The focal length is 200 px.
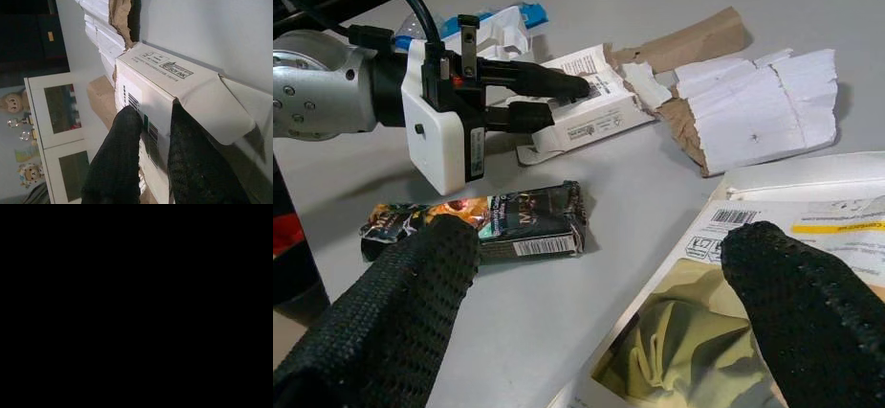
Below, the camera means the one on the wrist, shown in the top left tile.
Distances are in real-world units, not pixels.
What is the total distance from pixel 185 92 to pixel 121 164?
0.035m

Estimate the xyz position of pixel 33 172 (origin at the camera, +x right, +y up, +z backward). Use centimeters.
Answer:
(-59.4, -40.6, -114.8)

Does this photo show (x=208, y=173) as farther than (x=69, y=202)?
No

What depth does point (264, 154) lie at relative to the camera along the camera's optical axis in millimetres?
68

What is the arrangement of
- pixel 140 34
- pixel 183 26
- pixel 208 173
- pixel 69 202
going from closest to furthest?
pixel 208 173 < pixel 183 26 < pixel 140 34 < pixel 69 202

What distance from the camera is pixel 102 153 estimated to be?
0.227 feet

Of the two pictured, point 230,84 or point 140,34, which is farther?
point 140,34

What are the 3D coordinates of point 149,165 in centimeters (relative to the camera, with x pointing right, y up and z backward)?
(0.7, -3.6, -11.3)

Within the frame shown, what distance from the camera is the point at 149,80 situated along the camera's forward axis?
0.092m

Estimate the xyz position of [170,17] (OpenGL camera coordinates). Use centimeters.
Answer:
(1.7, 4.2, -9.9)

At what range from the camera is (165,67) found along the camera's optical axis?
0.096 m

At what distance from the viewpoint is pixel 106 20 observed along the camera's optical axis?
0.438 ft

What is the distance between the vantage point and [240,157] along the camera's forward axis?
0.074 meters

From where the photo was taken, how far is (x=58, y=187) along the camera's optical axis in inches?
38.58

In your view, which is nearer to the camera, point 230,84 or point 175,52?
point 230,84

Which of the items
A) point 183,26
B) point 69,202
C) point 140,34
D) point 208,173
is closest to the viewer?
point 208,173

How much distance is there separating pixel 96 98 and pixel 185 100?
149 mm

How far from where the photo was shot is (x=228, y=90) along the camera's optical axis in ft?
0.244

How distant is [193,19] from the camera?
0.276 feet

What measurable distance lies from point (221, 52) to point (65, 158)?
1048 mm

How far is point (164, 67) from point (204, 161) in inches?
1.90

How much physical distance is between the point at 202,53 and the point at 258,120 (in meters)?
0.034
